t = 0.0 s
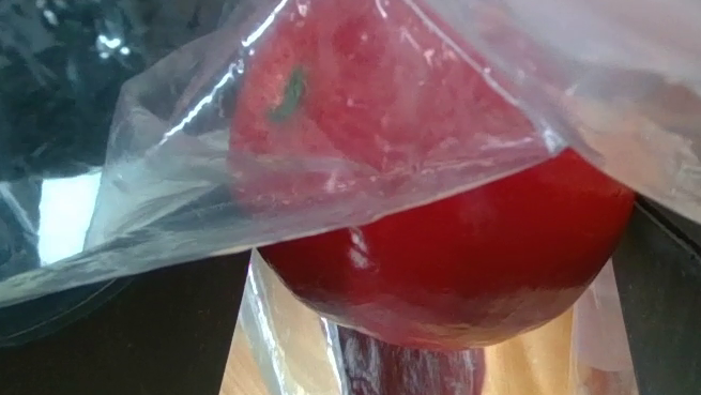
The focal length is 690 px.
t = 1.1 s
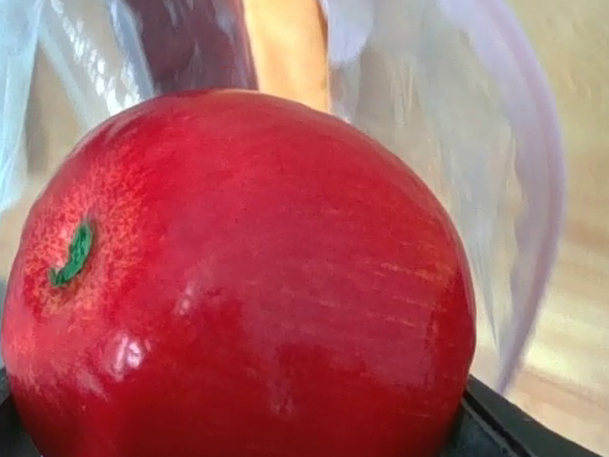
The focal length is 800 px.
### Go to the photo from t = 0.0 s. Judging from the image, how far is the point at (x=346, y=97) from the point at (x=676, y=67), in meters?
Approx. 0.09 m.

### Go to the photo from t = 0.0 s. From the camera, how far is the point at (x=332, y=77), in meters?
Approx. 0.11 m.

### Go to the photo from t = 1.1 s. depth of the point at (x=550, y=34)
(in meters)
Approx. 0.29 m.

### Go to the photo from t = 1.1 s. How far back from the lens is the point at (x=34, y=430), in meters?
Approx. 0.12 m.

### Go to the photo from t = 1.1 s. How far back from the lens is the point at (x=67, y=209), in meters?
Approx. 0.11 m.

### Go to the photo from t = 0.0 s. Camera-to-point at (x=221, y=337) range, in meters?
Approx. 0.14 m.

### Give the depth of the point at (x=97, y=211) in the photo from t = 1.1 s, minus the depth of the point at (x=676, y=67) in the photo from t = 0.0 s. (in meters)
-0.04 m.

